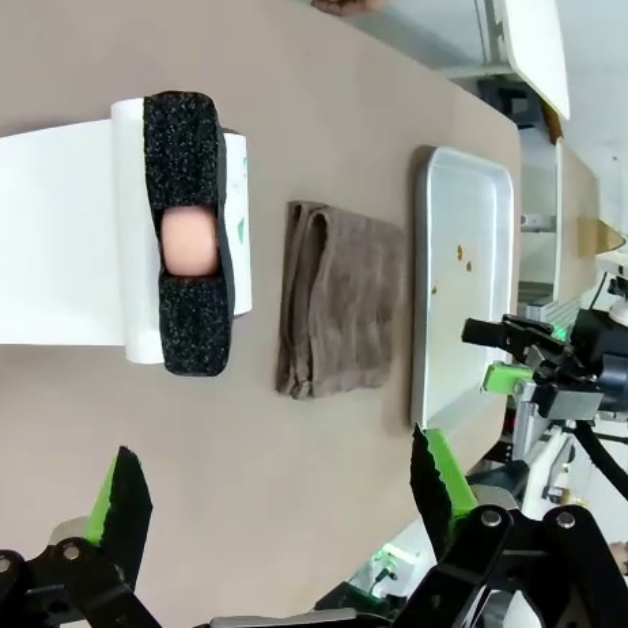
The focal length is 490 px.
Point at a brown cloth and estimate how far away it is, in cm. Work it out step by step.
Position in the image: (343, 254)
Endpoints: (333, 393), (347, 213)
Apparent size = √((347 - 333)² + (393 - 213)²) = 181 px
Physical size ≈ 16.0 cm
Depth = focal length · physical size / apparent size = 490 · 16.0 / 181 = 43.3 cm
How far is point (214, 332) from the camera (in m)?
0.140
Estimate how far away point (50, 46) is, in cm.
22.2
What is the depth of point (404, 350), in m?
0.550
